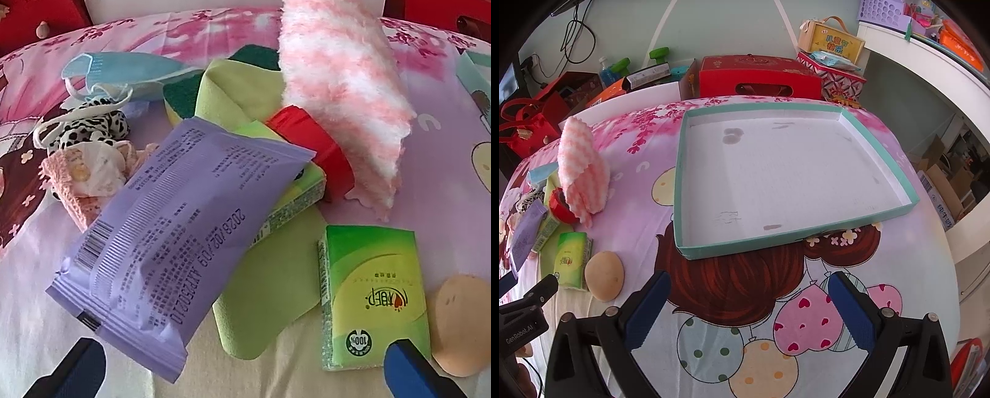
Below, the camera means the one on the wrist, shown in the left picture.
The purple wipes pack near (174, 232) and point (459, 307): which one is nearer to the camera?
The purple wipes pack near (174, 232)
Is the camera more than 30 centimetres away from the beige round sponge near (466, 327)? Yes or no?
No
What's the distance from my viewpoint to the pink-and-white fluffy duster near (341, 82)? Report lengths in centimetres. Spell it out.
Sixteen centimetres
